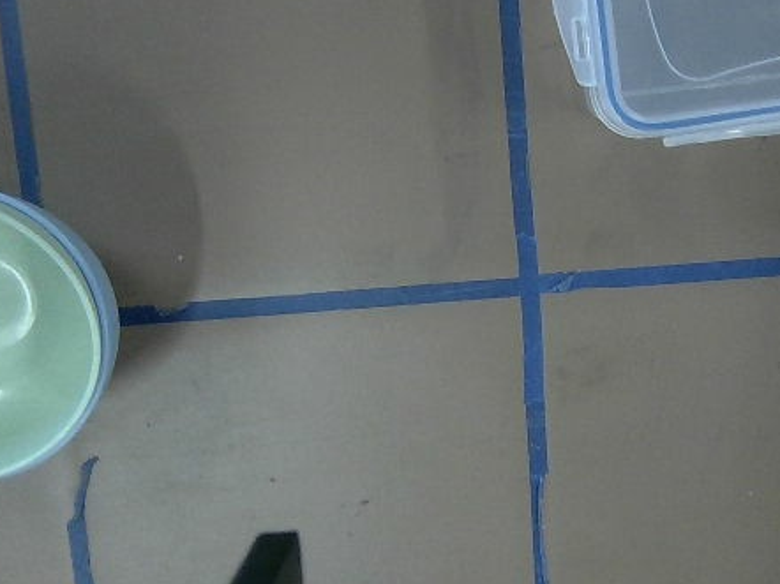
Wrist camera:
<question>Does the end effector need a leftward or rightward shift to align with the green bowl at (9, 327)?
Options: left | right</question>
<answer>left</answer>
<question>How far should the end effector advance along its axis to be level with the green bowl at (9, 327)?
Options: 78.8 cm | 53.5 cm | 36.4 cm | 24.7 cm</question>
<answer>24.7 cm</answer>
